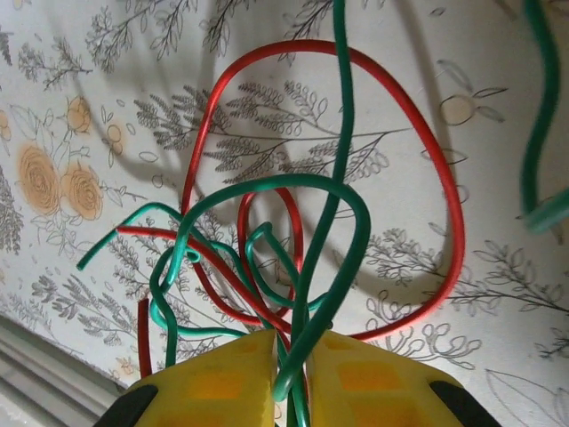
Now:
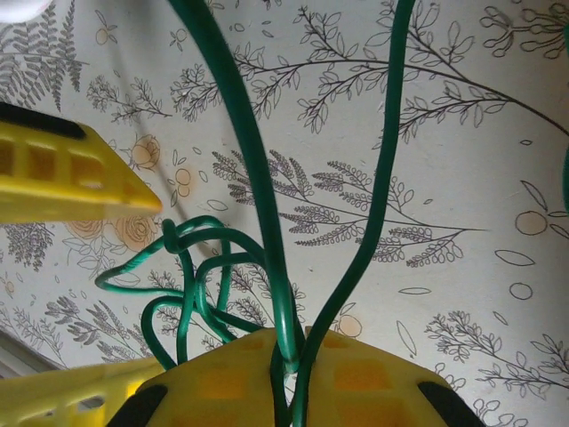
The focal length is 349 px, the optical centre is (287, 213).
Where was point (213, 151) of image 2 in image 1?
[135, 100]
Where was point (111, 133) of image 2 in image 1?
[46, 103]
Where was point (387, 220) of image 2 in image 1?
[305, 138]
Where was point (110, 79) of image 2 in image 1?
[34, 45]
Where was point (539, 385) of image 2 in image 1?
[488, 300]
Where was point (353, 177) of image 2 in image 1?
[265, 97]
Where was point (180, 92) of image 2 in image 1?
[94, 42]
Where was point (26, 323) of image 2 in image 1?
[20, 306]
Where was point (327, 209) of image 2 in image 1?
[246, 139]
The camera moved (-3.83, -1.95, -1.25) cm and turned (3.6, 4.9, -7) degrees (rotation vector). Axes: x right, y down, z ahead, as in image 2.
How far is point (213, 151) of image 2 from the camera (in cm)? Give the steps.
Same point in image 1: (135, 100)
Lens distortion: small
Without the rotation = (135, 100) rotated by (-3.6, -4.9, 7) degrees = (116, 100)
Disparity in x = 116 - 213 = -97 px
Pixels from centre = 116 - 287 = -171 px
Depth = (focal length * move right - pixels from centre * move ahead) / disparity = (349 * (-3.83) - (-171) * (-1.25)) / (-97) = (-1336.67 - 213.75) / (-97) = -1550.42 / (-97) = 16.0 cm
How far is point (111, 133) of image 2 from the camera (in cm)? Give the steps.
Same point in image 1: (46, 103)
Lens distortion: small
Without the rotation = (46, 103) rotated by (-3.6, -4.9, 7) degrees = (20, 89)
Disparity in x = 20 - 111 = -91 px
Pixels from centre = 20 - 287 = -267 px
Depth = (focal length * move right - pixels from centre * move ahead) / disparity = (349 * (-3.83) - (-267) * (-1.25)) / (-91) = (-1336.67 - 333.75) / (-91) = -1670.42 / (-91) = 18.4 cm
